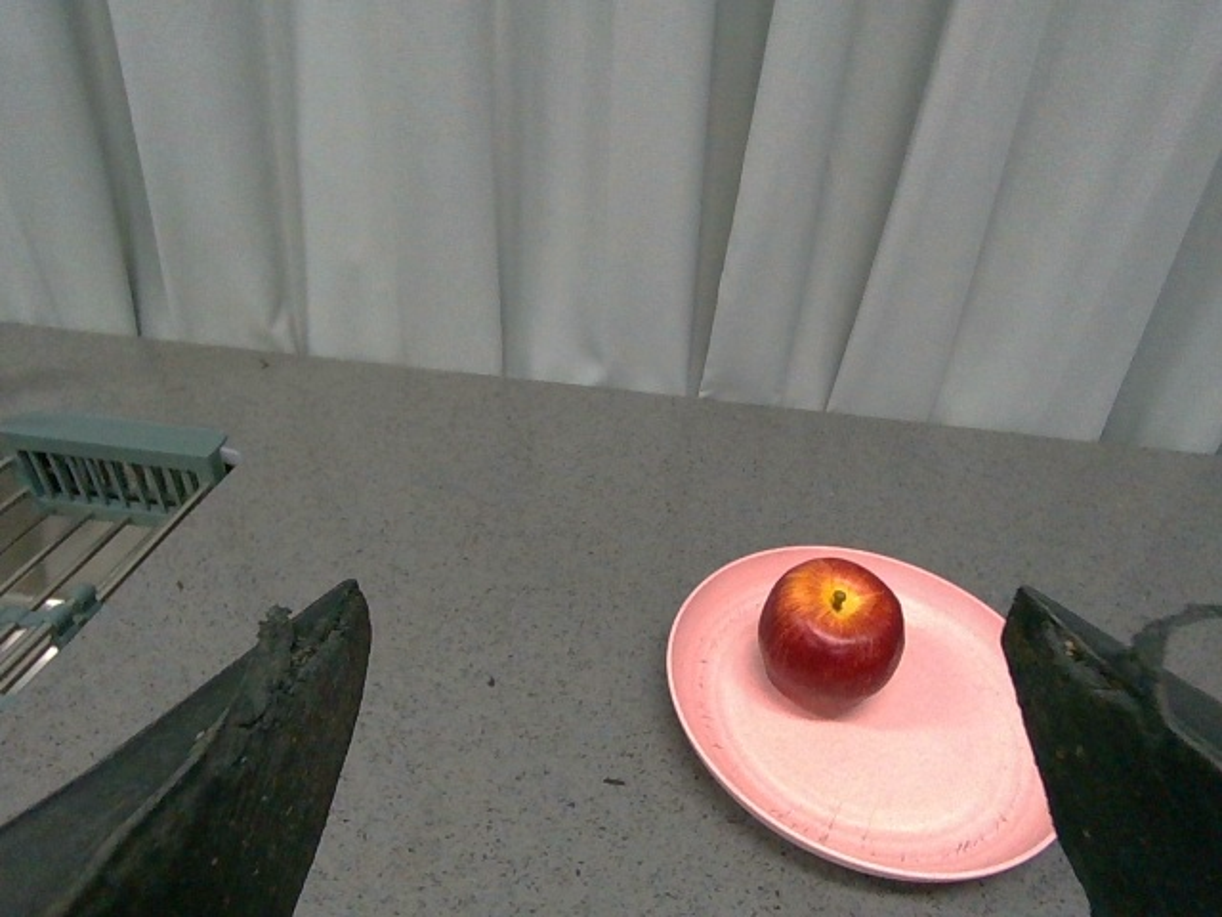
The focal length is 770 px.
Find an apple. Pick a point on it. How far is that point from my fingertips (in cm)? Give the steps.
Where the fingertips would meet: pixel (687, 608), depth ≈ 10.2 cm
Apple: pixel (829, 633), depth ≈ 40.2 cm
Forward = object depth − fingertip depth = 40.2 − 10.2 = 30.0 cm
Right of the fingertips ≈ 10.6 cm
Down from the fingertips ≈ 6.8 cm
Distance = √(forward² + right² + down²) = √(30.0² + 10.6² + 6.8²) = 32.5 cm
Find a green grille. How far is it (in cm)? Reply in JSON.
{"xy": [96, 497], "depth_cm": 65.3}
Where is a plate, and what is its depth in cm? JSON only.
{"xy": [900, 774], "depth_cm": 40.5}
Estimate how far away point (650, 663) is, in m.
0.465
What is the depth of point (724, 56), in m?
0.609
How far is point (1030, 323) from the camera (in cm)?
68.1
